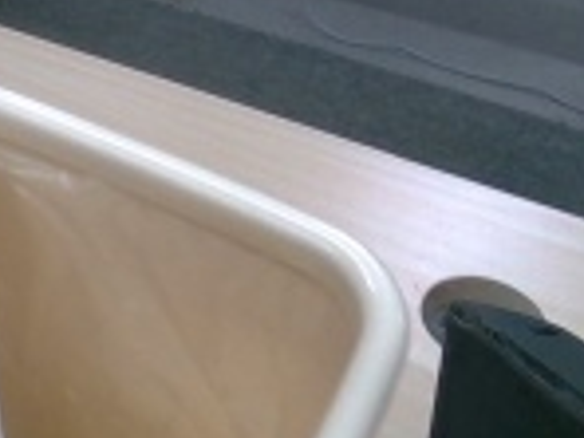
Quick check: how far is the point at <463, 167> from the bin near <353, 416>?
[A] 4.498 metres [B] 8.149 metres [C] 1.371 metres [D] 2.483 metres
[C]
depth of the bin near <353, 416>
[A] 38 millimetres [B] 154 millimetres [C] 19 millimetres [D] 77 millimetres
[B]
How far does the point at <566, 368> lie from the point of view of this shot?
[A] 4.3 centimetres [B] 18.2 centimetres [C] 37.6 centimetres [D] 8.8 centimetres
[D]
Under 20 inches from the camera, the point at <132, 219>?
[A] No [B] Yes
[B]
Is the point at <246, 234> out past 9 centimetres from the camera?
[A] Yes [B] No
[A]
